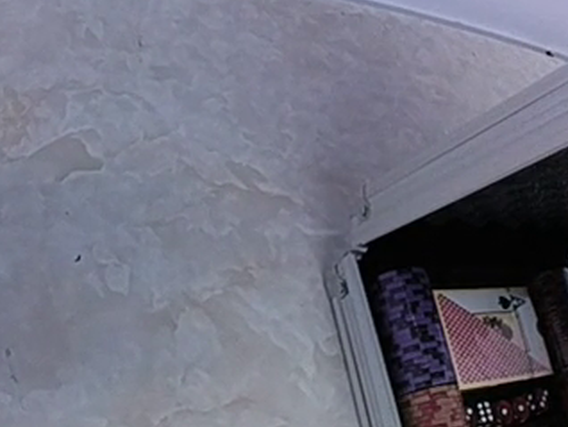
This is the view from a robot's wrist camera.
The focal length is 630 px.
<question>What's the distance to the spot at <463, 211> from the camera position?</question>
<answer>around 14.3 in</answer>
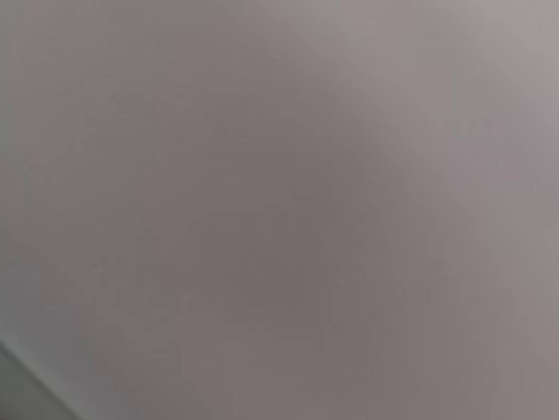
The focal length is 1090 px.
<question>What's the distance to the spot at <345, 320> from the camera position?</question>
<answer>around 11.0 in</answer>
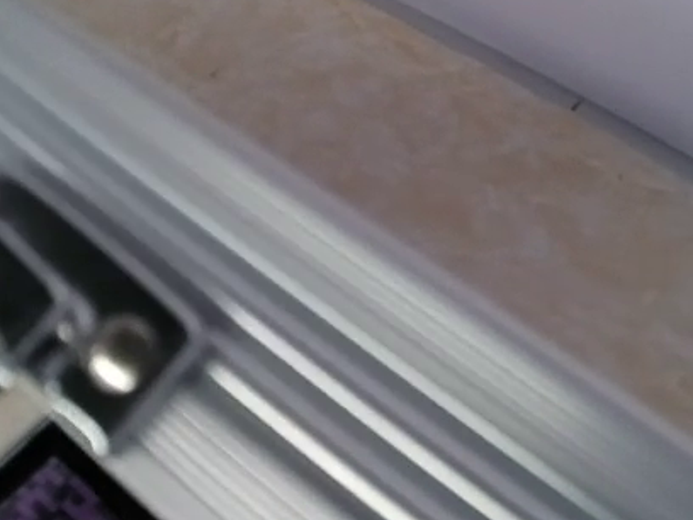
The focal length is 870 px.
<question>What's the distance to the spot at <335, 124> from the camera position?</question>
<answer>around 16.3 in</answer>
